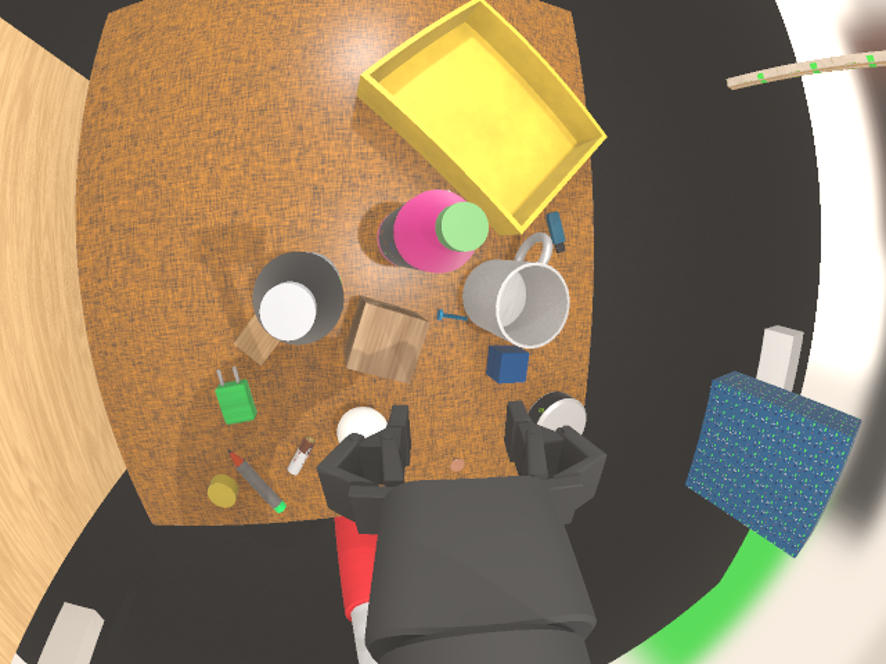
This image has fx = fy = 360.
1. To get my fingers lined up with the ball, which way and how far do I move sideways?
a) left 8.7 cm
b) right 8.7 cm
a) left 8.7 cm
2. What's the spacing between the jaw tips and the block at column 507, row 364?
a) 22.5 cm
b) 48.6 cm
a) 22.5 cm
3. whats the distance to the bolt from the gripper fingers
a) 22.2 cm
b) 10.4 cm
a) 22.2 cm
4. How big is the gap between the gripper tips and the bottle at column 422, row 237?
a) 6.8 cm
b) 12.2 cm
b) 12.2 cm
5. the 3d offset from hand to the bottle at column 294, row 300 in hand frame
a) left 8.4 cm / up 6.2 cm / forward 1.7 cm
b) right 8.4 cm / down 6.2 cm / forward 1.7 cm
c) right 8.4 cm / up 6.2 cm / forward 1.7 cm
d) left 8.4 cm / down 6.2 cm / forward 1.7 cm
a) left 8.4 cm / up 6.2 cm / forward 1.7 cm
